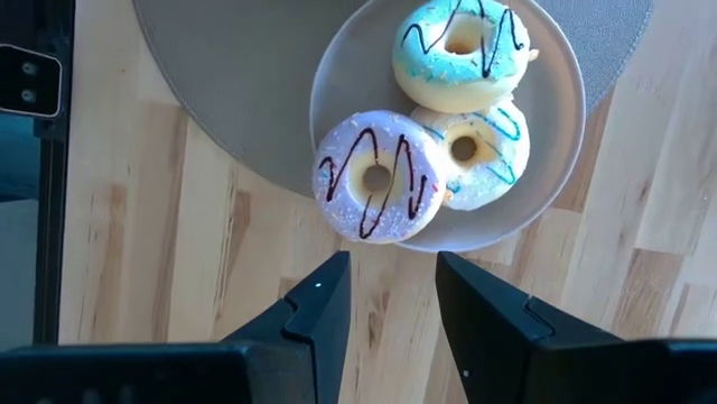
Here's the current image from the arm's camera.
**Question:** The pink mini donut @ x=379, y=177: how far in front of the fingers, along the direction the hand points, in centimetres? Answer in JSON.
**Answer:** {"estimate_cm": 12.3}

